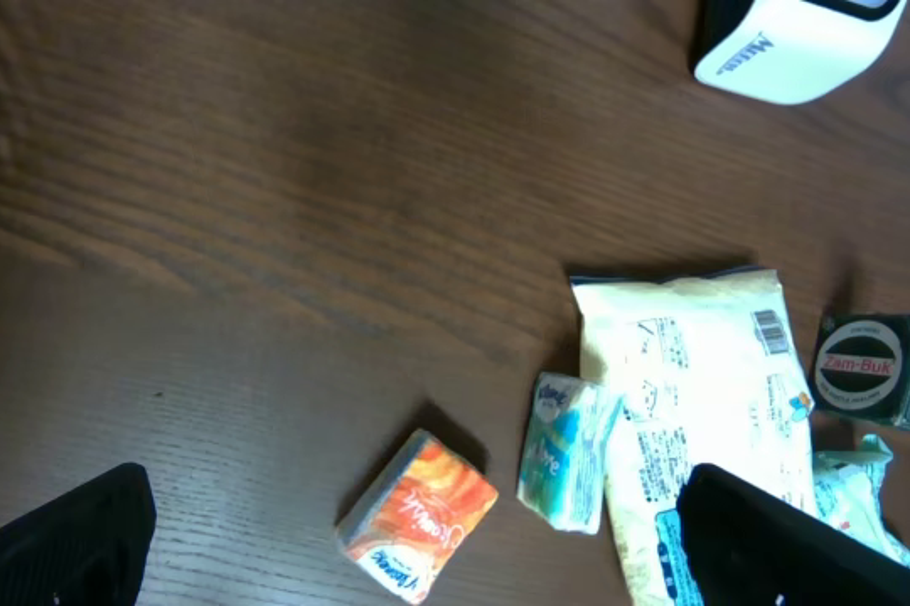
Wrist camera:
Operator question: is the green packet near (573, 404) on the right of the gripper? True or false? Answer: true
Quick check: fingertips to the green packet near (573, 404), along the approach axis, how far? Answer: about 15.2 cm
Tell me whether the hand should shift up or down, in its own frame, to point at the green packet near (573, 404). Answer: down
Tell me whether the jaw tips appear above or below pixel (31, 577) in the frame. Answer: above
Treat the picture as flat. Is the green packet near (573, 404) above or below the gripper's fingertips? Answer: above
